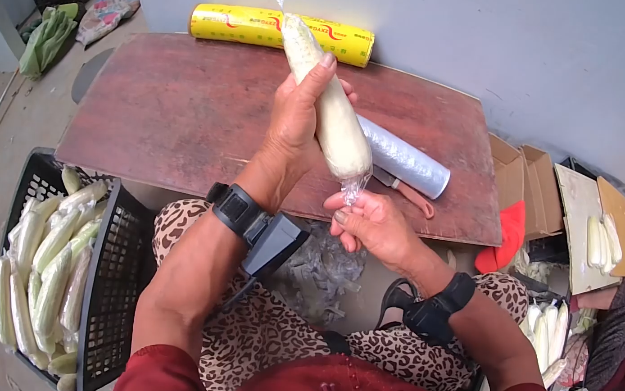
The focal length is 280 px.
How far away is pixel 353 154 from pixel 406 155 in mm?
193

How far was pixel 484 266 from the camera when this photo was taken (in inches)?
23.03

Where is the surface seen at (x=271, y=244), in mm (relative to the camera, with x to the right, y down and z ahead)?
(-38, 45, 251)

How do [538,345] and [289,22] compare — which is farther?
[538,345]

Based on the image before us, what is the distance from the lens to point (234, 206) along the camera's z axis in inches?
9.81

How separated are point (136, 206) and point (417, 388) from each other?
0.79 m

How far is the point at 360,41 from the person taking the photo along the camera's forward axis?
1.656 ft

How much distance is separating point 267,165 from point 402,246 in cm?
16.6

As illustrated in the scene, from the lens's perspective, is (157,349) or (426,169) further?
(426,169)

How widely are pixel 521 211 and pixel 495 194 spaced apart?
0.14 metres

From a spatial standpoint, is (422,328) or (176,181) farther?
(176,181)

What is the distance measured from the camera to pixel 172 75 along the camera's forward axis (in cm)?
50.2

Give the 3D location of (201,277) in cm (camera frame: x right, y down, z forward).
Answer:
(-10.6, 7.8, 24.0)

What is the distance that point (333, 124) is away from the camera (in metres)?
0.28

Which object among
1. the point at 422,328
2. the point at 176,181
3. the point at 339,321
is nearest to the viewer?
the point at 422,328

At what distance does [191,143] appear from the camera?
0.46 meters

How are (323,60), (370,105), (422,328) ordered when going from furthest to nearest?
(370,105)
(422,328)
(323,60)

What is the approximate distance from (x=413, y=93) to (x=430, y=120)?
0.08 metres

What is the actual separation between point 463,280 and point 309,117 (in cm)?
24.8

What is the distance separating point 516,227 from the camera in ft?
1.74

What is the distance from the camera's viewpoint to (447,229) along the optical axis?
1.553 ft

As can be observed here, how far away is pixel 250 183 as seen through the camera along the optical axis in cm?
25.9

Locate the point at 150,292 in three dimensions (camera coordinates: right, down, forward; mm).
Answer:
(-159, 96, 227)
